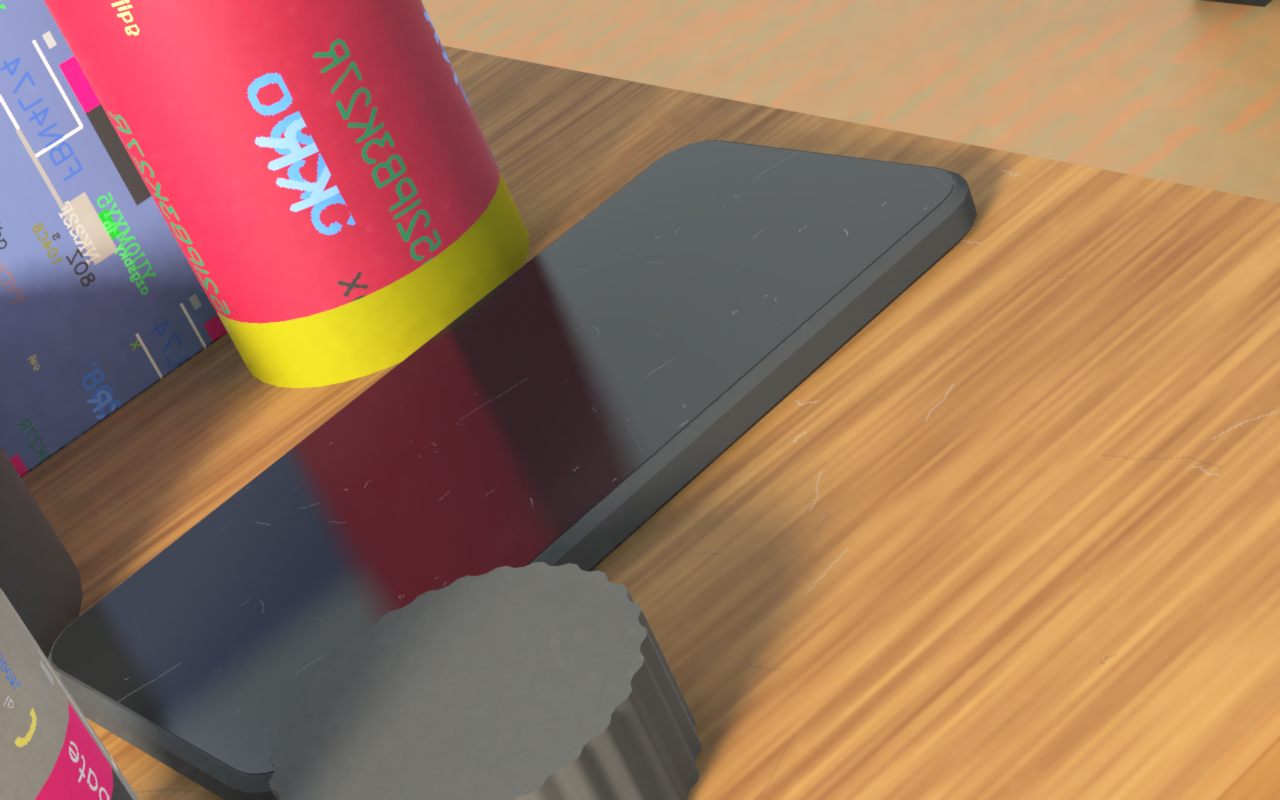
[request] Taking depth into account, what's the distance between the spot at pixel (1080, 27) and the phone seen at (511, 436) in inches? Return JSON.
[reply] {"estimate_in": 65.3}
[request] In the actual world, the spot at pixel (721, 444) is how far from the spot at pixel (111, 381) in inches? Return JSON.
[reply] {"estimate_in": 5.9}
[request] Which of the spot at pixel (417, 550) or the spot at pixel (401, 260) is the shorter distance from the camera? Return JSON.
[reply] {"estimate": "spot at pixel (417, 550)"}
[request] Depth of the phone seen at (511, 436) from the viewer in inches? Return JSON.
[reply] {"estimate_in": 14.5}
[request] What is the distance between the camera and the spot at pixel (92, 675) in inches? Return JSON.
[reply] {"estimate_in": 14.0}
